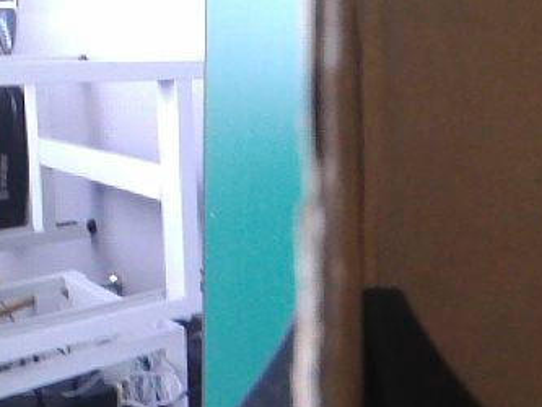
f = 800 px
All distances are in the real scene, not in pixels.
Kindly provide the distance between pixel (4,199) and pixel (38,2). Tell me briefly. -> The Euclidean distance from pixel (4,199) to pixel (38,2) measures 2.1 feet.
I'd like the distance from the camera to pixel (38,2). Tell me briefly. -> In camera coordinates, pixel (38,2) has a depth of 8.4 feet.
Is pixel (293,367) at less than 0.4 feet from the camera? -> yes
Distance from camera: which is greater, pixel (4,199) or pixel (122,388)? Answer in a sentence. -> Ranking pixel (4,199) and pixel (122,388) by depth, the farther comes out as pixel (4,199).
how far away is pixel (8,197) from the camera in this shot
Tell me briefly. -> Pixel (8,197) appears at a camera distance of 7.9 feet.
What's the depth of pixel (95,13) in this frame? Tell me briefly. -> Pixel (95,13) is at a depth of 7.3 feet.
Measure how far pixel (293,367) and pixel (122,388) are from each other. Answer in a sentence. -> The direct distance between pixel (293,367) and pixel (122,388) works out to 6.7 feet.
how far apart pixel (104,129) and pixel (95,13)
Answer in a sentence. -> In the real scene, pixel (104,129) and pixel (95,13) are separated by 1.1 feet, point to point.
